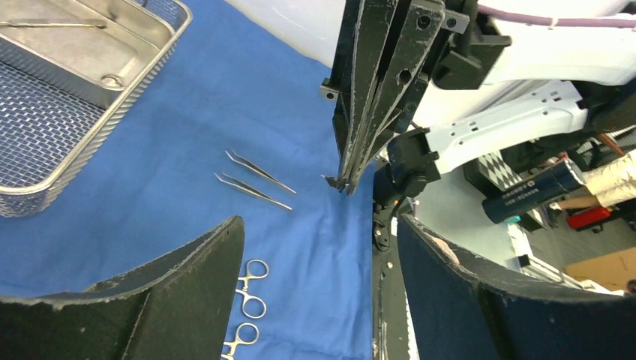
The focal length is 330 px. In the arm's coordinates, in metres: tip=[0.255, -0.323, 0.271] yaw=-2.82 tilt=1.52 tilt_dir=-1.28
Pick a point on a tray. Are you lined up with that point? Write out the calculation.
Tray: pixel (64, 104)
Where the gripper would land if lowered straight down: (192, 326)
Offset right in the image ≈ -0.191 m
Offset up in the image ≈ 0.211 m
Image right, in the arm's axes = (cos(yaw), sin(yaw)) = (cos(-2.82), sin(-2.82)) = (-0.949, -0.316)
Image up, in the arm's axes = (-sin(yaw), cos(yaw)) = (0.316, -0.949)
Move = offset right × image right + offset up × image up = -0.191 × (-0.949, -0.316) + 0.211 × (0.316, -0.949) = (0.248, -0.140) m
Goal = tip + move = (0.255, -0.323) + (0.248, -0.140) = (0.503, -0.463) m
Length of the move = √(0.248² + (-0.140)²) = 0.285 m
Lined up (within 0.02 m)? 0.285 ≥ 0.02, so no
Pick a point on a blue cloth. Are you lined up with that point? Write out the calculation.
Blue cloth: pixel (230, 97)
Where the gripper would land if lowered straight down: (192, 326)
Offset right in the image ≈ -0.018 m (measured parallel to the ground, though from here the point appears right of the landing spot)
Offset up in the image ≈ 0.339 m
Image right, in the arm's axes = (cos(yaw), sin(yaw)) = (cos(-2.82), sin(-2.82)) = (-0.949, -0.316)
Image up, in the arm's axes = (-sin(yaw), cos(yaw)) = (0.316, -0.949)
Move = offset right × image right + offset up × image up = -0.018 × (-0.949, -0.316) + 0.339 × (0.316, -0.949) = (0.124, -0.316) m
Goal = tip + move = (0.255, -0.323) + (0.124, -0.316) = (0.379, -0.639) m
Length of the move = √(0.124² + (-0.316)²) = 0.339 m
Lined up (within 0.02 m)? 0.339 ≥ 0.02, so no
